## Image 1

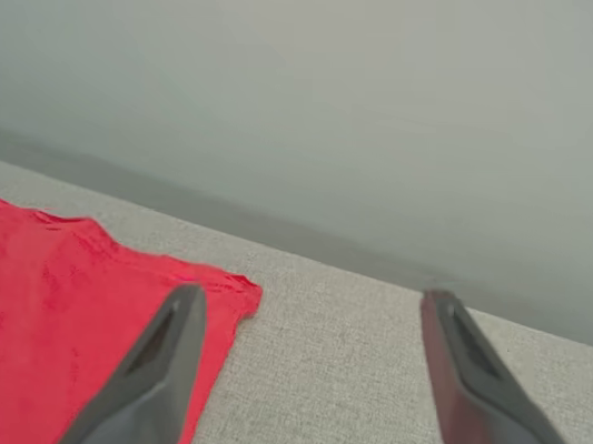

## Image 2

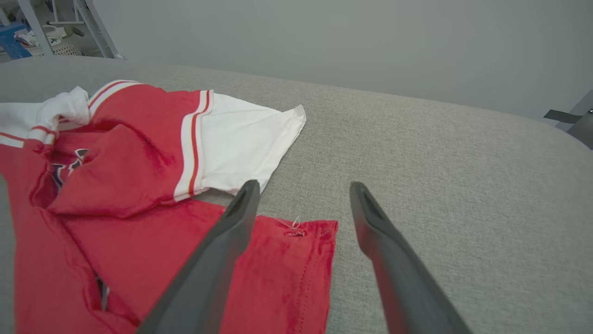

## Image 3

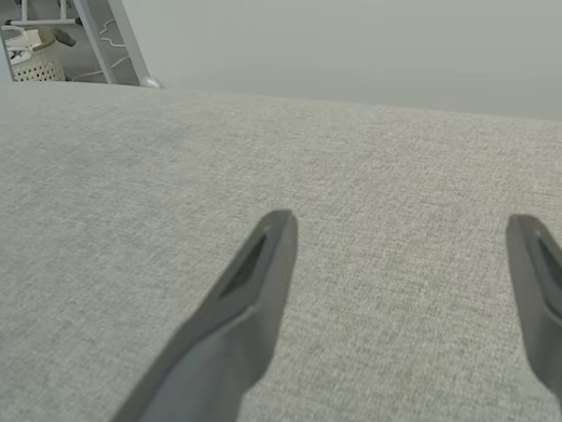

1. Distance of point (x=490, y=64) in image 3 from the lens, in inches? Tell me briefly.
19 in or so.
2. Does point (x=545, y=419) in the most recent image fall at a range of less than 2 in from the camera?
no
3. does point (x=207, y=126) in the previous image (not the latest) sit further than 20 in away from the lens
no
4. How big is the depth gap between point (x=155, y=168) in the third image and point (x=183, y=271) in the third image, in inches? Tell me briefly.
Looks like 3 in.
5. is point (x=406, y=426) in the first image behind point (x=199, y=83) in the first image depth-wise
no
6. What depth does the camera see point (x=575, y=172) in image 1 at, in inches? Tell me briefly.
Around 18 in.
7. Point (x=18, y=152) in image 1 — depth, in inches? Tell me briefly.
28 in or so.
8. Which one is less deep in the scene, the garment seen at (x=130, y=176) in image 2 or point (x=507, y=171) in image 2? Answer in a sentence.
It looks like the garment seen at (x=130, y=176) in image 2 is nearer.
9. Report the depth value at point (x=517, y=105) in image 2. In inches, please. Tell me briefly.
Around 18 in.
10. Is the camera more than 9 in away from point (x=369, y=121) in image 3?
yes
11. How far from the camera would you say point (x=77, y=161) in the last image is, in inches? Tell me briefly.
Around 12 in.
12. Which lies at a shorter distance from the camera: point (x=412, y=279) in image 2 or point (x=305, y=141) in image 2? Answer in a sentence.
That would be point (x=412, y=279) in image 2.
